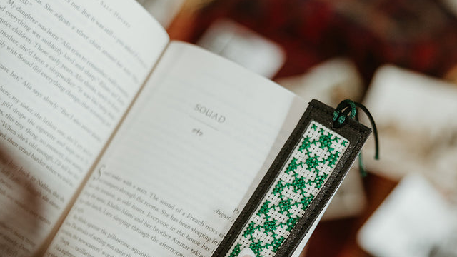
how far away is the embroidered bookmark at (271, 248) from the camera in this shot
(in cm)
27.2
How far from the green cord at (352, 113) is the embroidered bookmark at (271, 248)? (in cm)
7.4
